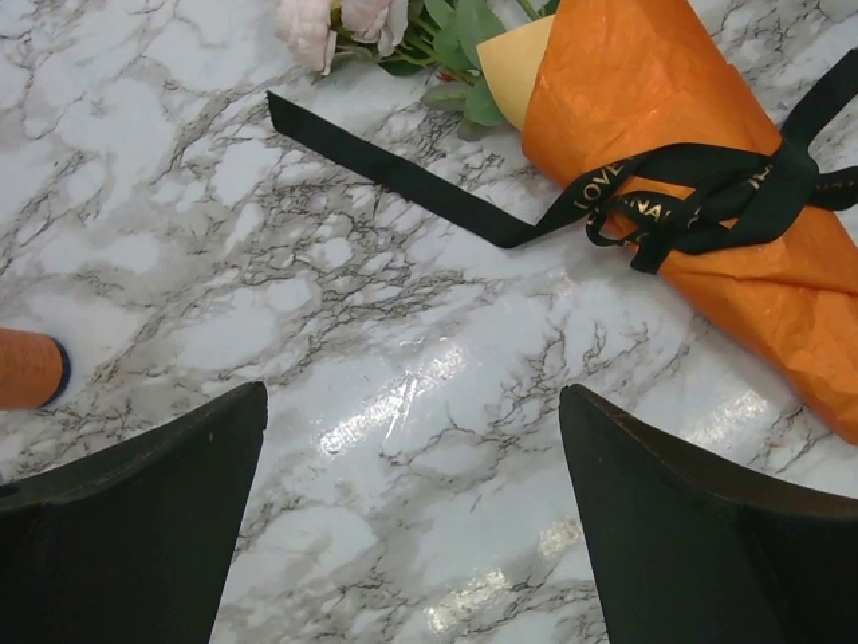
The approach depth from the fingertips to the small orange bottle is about 0.126 m.
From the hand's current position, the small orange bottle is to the left.
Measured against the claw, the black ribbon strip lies right.
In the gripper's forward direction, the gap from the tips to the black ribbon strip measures 0.160 m.
